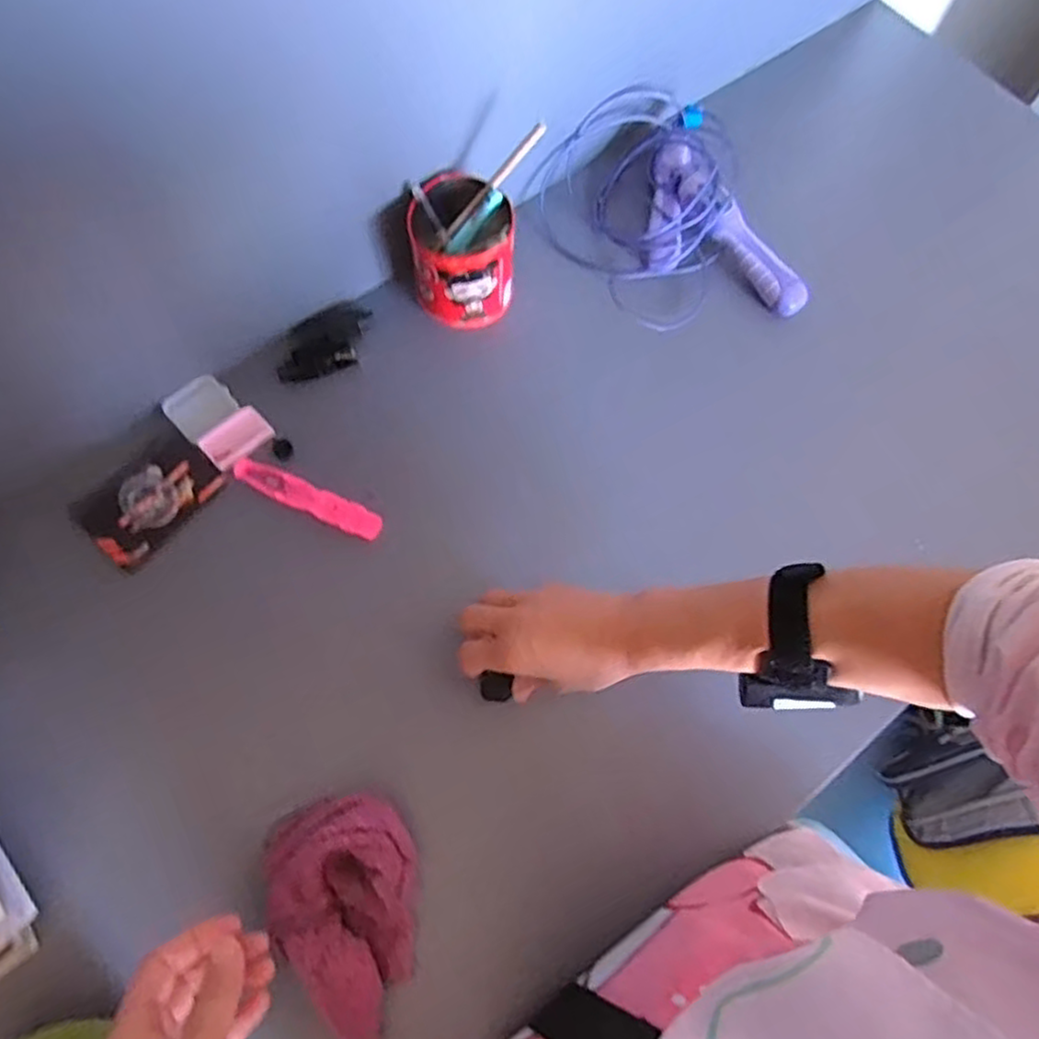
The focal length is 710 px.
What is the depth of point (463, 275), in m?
0.566
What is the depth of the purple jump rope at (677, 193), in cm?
65.8
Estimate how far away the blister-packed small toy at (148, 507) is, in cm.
55.3
